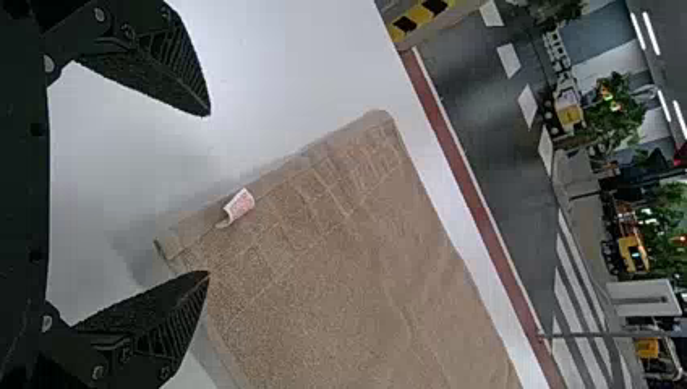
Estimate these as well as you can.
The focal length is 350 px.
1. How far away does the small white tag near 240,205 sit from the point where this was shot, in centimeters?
27.1
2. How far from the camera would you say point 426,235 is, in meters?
0.446
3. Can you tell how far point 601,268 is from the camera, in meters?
7.452
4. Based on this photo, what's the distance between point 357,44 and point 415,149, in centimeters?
16.5
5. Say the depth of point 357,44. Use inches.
18.6
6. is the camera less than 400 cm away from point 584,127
nope
